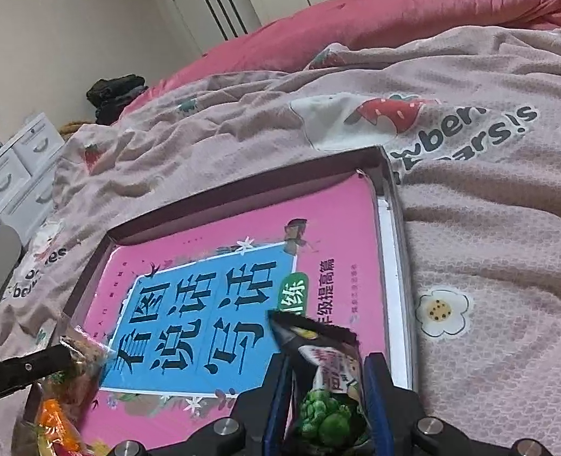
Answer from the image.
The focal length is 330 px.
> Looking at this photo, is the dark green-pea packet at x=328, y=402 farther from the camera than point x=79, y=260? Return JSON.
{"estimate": false}
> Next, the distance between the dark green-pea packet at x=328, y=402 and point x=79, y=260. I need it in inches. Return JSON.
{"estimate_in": 15.5}
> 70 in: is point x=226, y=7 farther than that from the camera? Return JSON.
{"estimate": true}
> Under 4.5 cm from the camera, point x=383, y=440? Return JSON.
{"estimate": false}
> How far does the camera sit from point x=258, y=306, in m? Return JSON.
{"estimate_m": 0.206}
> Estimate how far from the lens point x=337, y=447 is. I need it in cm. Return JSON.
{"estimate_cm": 9.2}
